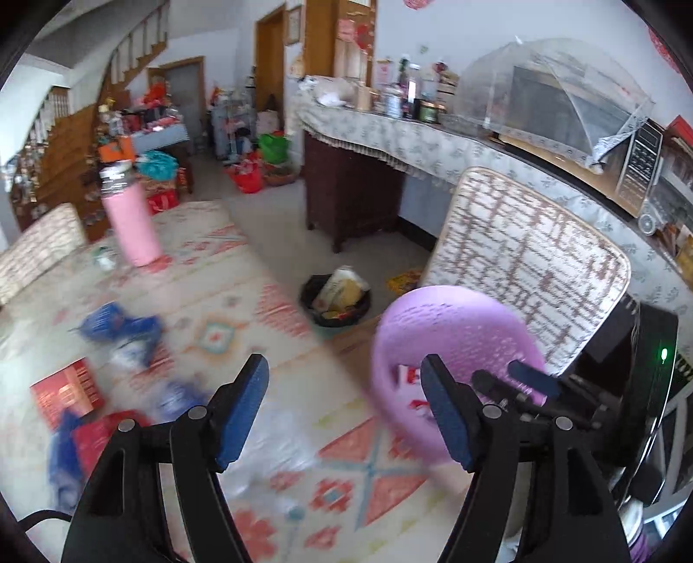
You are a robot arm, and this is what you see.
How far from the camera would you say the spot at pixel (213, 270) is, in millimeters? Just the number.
368

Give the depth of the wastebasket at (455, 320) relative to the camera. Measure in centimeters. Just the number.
35.8

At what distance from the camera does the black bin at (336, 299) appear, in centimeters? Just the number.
103.1

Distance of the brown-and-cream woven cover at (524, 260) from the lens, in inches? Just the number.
17.0

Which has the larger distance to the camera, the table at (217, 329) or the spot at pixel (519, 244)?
spot at pixel (519, 244)

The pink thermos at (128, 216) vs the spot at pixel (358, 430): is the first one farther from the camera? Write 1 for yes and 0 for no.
1

